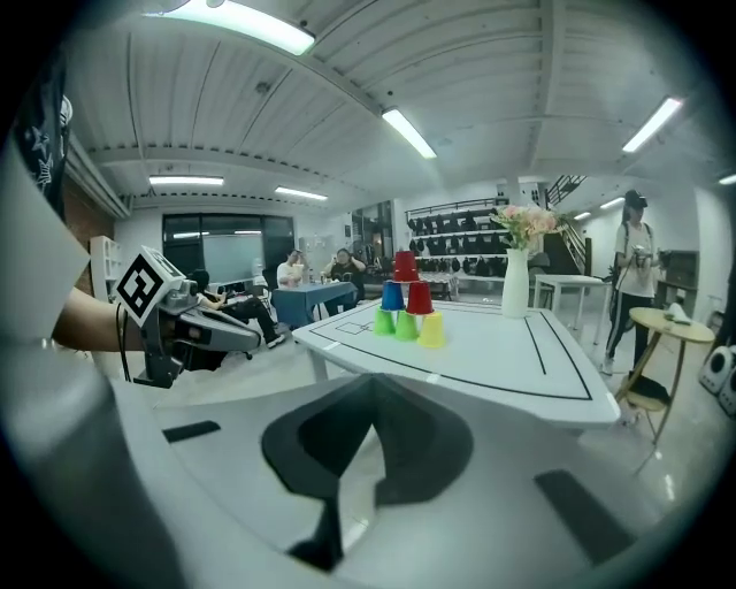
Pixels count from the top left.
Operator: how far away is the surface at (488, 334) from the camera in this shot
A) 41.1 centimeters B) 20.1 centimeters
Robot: A) 41.1 centimeters
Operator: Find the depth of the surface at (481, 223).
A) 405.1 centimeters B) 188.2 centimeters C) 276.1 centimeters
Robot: C) 276.1 centimeters
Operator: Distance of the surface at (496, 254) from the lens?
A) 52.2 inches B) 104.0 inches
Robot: B) 104.0 inches
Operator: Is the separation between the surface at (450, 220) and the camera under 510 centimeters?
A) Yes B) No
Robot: A) Yes
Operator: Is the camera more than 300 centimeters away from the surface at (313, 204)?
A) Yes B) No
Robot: A) Yes
